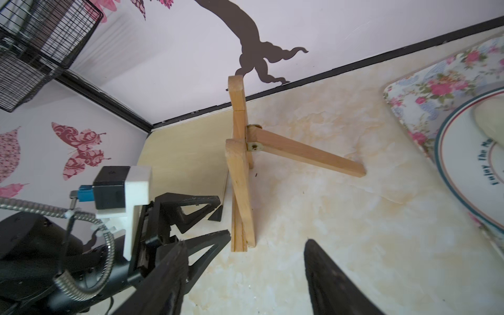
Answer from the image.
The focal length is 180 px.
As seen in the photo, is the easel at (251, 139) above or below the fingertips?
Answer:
In the photo, the easel at (251, 139) is above the fingertips.
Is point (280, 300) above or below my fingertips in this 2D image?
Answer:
Point (280, 300) appears below the fingertips in the 2D image.
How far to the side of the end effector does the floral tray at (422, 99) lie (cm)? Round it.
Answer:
Probably 30cm right.
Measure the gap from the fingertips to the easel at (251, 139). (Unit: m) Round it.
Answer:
My estimate: 0.11m.
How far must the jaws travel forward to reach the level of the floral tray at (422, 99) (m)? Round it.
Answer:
Approximately 0.25m.
